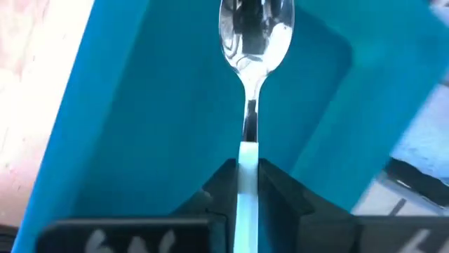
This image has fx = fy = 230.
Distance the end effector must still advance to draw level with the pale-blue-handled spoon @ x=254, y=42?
13 millimeters
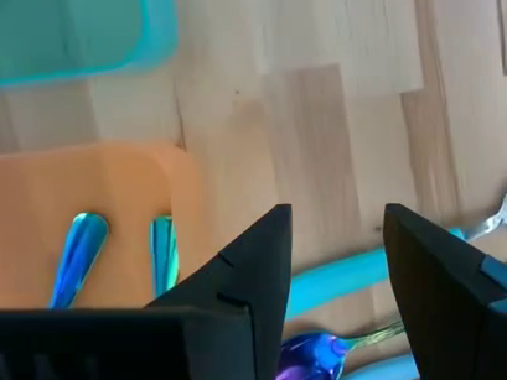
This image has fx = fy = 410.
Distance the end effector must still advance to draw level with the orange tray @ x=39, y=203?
101 millimeters
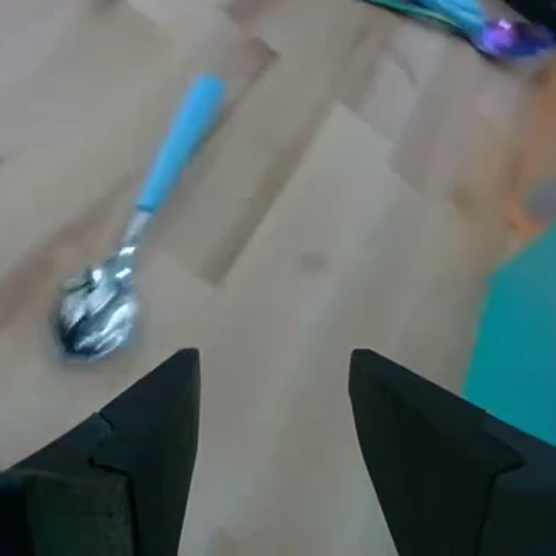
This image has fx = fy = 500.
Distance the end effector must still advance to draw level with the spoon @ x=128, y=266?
92 millimeters
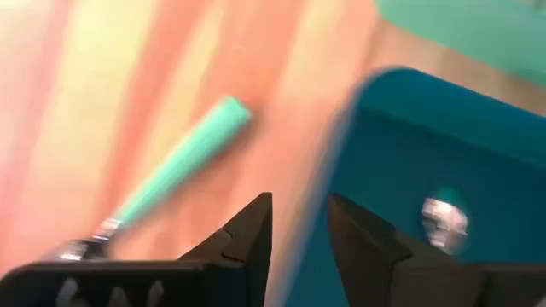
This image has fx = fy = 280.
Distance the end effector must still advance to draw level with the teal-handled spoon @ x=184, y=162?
68 millimeters
